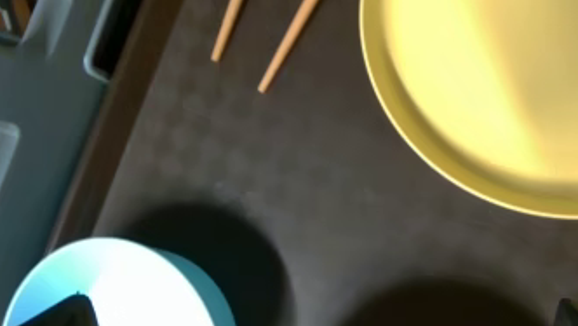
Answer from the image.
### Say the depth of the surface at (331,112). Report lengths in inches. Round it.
~11 in

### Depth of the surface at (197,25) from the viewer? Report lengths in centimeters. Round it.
~31 cm

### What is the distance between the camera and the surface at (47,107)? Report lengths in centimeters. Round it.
~28 cm

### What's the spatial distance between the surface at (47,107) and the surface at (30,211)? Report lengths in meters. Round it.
~0.06 m

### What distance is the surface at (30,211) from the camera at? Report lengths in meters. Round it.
~0.30 m

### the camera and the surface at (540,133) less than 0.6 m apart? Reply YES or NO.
YES

